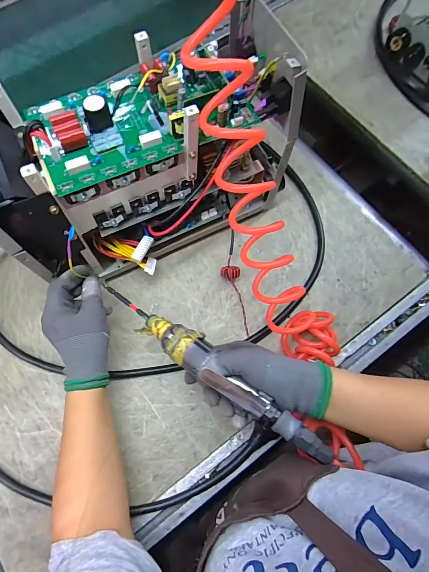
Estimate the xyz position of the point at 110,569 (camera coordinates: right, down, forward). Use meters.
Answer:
(-0.095, 0.258, 0.282)

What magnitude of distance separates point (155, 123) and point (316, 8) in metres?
0.58

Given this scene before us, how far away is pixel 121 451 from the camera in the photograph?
42.1 centimetres

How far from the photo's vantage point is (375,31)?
0.69 m

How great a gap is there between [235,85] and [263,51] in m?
0.10

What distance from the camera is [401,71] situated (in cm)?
64.2

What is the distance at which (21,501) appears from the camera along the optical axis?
39.6 cm

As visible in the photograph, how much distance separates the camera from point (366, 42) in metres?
0.69

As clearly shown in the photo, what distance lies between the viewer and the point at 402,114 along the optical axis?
63.4 centimetres

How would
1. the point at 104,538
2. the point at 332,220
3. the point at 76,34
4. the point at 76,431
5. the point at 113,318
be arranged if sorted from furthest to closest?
the point at 76,34 > the point at 332,220 > the point at 113,318 > the point at 76,431 > the point at 104,538

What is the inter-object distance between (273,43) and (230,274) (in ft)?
0.91

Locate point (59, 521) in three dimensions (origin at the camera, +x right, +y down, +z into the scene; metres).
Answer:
(-0.159, 0.240, 0.318)

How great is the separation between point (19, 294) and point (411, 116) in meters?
0.75

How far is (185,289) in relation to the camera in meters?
0.50

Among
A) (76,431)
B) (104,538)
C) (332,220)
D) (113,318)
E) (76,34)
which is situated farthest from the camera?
(76,34)

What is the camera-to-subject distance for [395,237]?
551 mm

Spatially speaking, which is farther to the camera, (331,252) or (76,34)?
(76,34)

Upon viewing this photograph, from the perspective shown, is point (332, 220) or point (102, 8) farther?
point (102, 8)

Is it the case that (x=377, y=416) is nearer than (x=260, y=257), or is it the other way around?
(x=377, y=416)

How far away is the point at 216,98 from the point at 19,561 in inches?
22.67

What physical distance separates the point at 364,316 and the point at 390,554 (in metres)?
0.33

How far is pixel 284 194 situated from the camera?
0.57 metres

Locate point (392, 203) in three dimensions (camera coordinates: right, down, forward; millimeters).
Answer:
(502, -231, 962)
